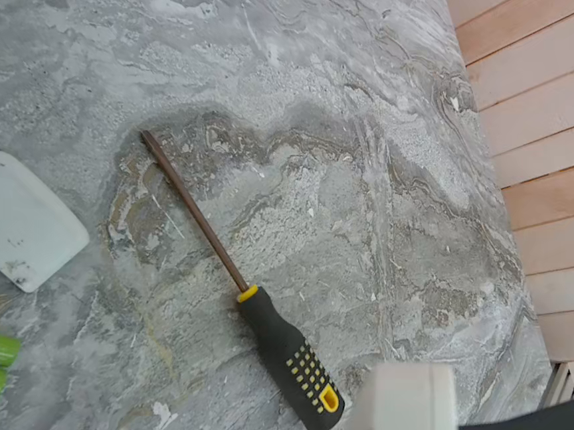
Input: What's farther from the viewpoint: the point at (428, 78) or the point at (119, 338)? Tell me briefly.
Output: Farther: the point at (428, 78)
Input: What's the camera's distance to the point at (353, 300)? In meters, please. Tell me briefly.
Output: Maybe 0.340 meters.
Input: Can you tell if the point at (169, 342) is closer to the camera than the point at (468, 410)?
Output: Yes.
